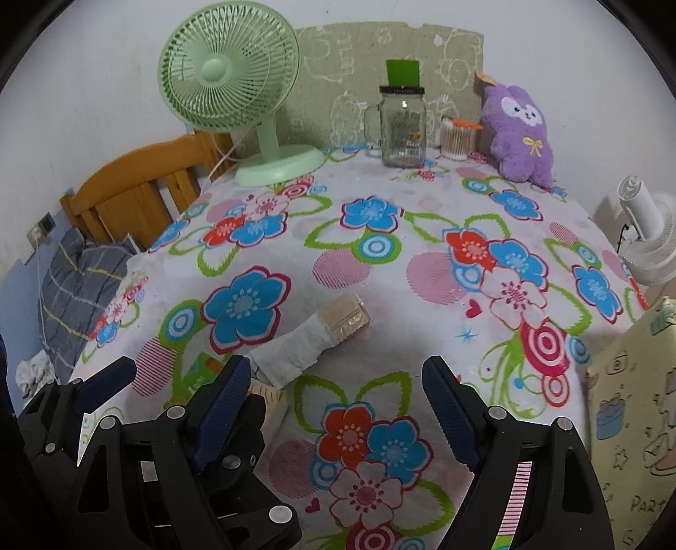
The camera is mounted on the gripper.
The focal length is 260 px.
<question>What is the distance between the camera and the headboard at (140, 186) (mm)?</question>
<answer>568</answer>
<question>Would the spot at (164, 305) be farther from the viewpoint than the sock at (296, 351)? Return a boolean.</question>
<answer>True</answer>
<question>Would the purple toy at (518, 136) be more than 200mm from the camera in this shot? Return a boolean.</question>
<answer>True</answer>
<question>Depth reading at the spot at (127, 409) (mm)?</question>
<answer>152</answer>
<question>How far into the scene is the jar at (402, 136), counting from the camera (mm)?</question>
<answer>340</answer>
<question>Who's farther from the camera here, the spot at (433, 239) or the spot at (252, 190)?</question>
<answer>spot at (252, 190)</answer>
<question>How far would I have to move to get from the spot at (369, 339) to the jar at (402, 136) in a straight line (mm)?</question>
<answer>322</answer>
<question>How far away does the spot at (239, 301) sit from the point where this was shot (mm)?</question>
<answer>222</answer>
